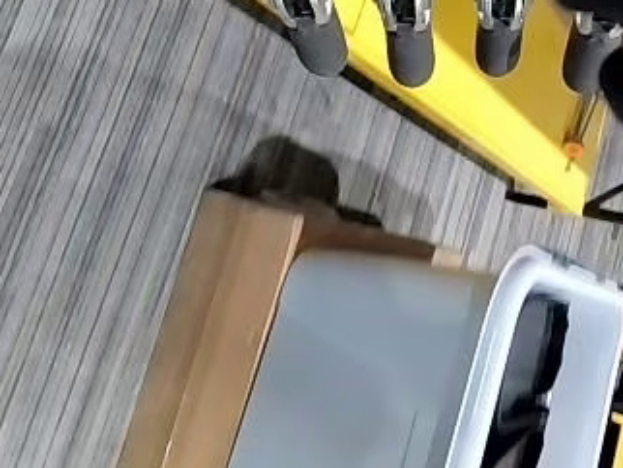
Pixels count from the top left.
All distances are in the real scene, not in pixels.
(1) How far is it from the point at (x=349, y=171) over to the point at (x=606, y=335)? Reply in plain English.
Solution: It's about 373 mm.
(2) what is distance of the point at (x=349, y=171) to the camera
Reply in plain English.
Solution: Approximately 787 mm.
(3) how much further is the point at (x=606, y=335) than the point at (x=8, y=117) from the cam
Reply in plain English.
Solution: by 95 mm
